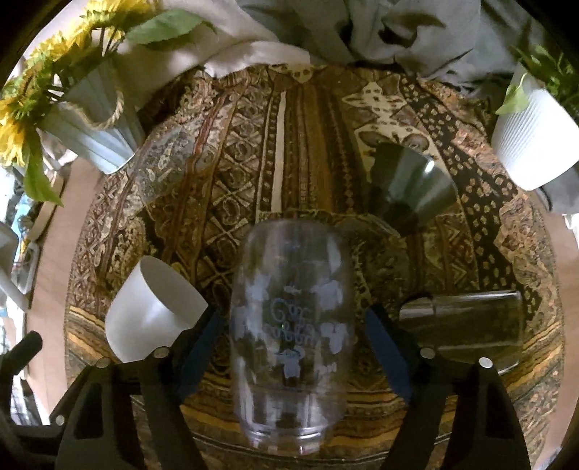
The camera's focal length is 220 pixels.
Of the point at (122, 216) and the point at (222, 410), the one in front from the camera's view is the point at (222, 410).
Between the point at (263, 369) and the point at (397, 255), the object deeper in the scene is the point at (397, 255).
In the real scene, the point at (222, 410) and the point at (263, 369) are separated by 3.4 inches, point to point.
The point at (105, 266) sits 6.5 inches from the camera.
